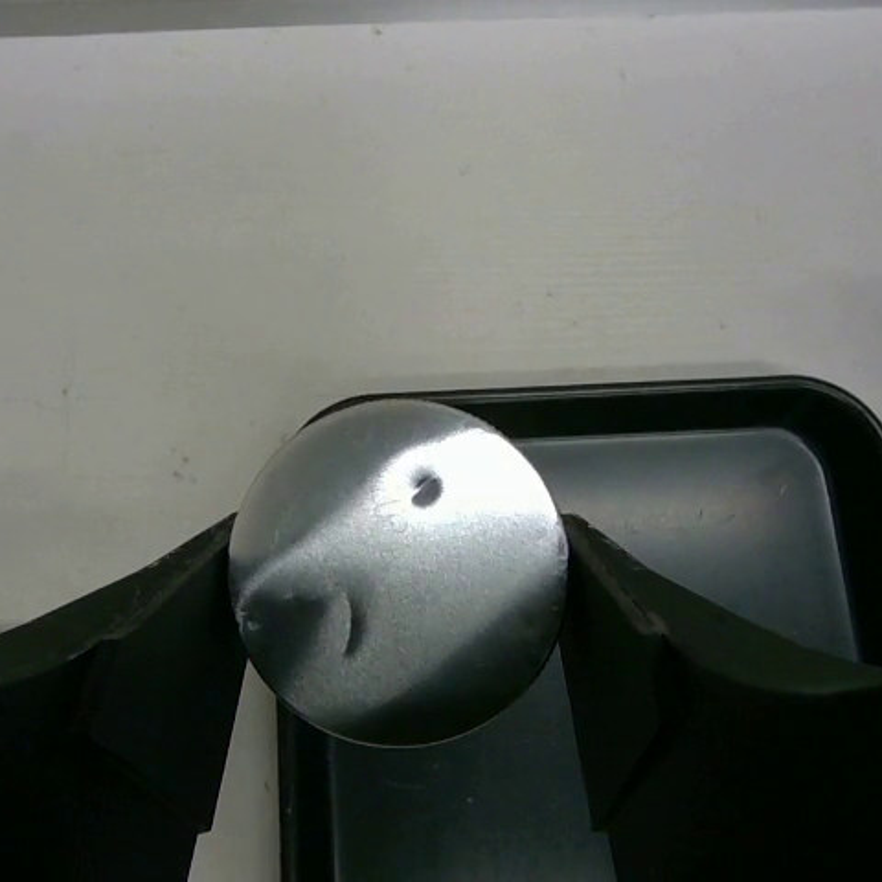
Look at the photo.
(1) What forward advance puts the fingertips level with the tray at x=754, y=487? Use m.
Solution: 0.094 m
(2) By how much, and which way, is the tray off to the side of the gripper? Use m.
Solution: Right: 0.140 m
